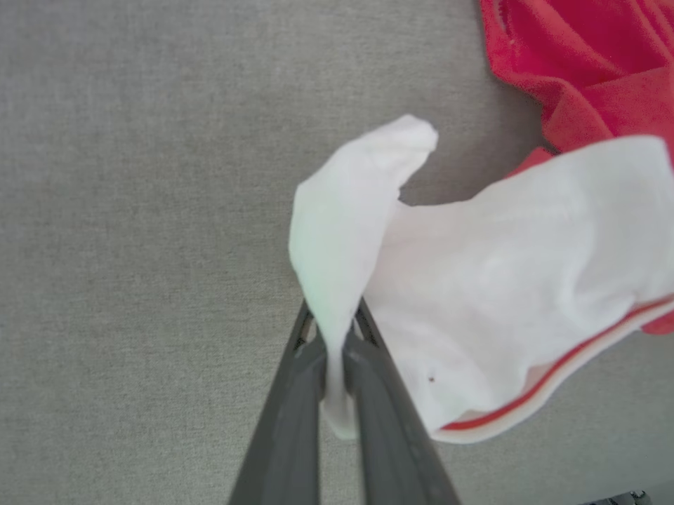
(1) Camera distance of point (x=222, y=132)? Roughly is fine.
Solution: 6 inches.
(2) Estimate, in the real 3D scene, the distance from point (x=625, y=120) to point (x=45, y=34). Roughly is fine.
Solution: 11 inches.
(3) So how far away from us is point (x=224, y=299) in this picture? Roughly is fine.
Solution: 6 inches.
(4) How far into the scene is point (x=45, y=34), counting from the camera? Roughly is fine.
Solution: 6 inches.
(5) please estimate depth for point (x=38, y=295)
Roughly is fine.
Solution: 6 inches.
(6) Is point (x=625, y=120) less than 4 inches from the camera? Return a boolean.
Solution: False
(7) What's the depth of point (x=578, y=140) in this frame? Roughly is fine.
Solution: 6 inches.
